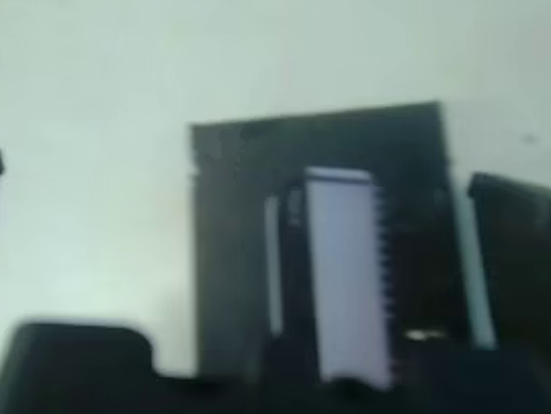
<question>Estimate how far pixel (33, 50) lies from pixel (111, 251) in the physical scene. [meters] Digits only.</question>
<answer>0.082</answer>
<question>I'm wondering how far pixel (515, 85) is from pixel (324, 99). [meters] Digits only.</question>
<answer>0.051</answer>
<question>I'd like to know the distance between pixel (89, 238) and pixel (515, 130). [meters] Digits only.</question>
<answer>0.121</answer>
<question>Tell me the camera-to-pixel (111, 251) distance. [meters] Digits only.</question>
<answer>0.169</answer>
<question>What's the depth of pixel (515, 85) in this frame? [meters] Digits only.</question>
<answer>0.170</answer>
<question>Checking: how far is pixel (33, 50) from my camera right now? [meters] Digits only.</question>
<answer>0.202</answer>
